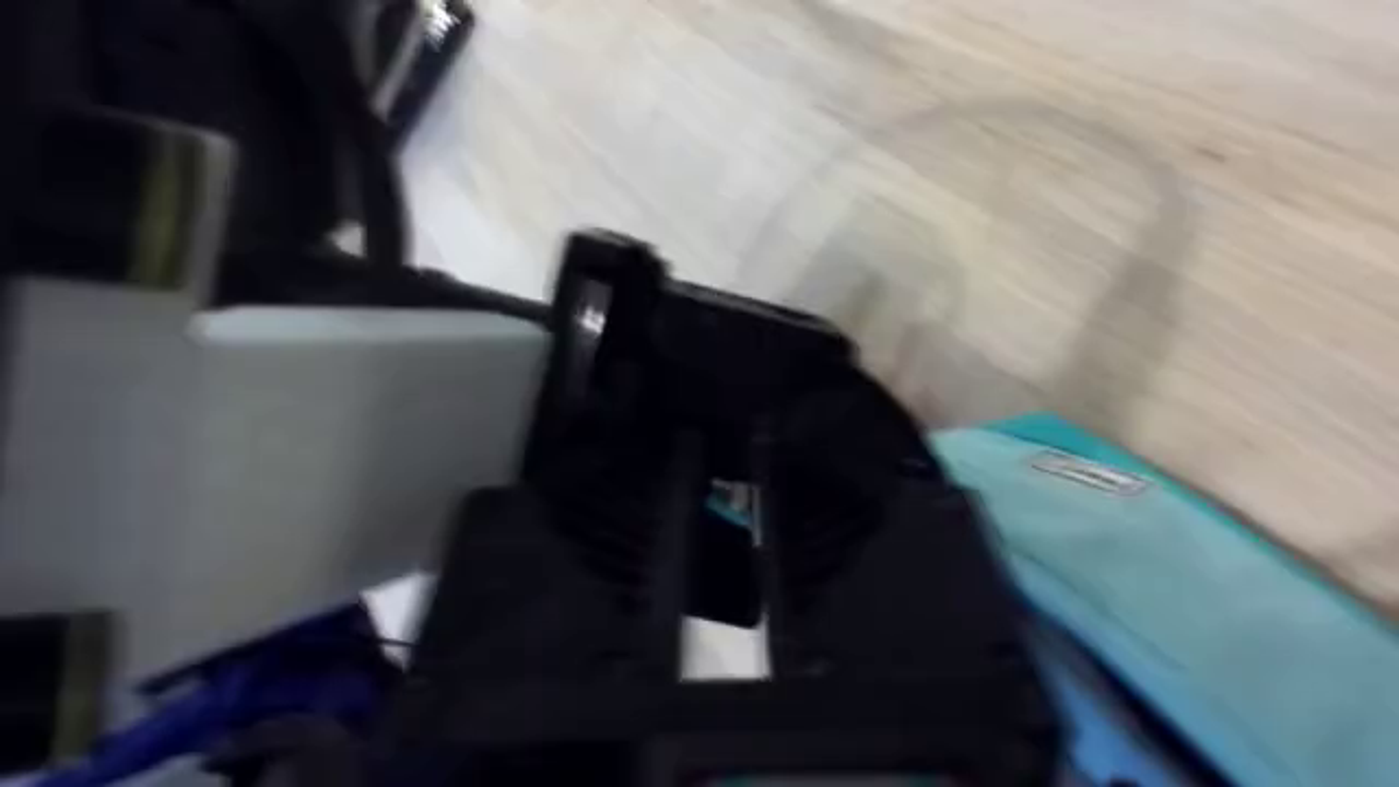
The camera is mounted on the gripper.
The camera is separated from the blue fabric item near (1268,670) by 183 millimeters.
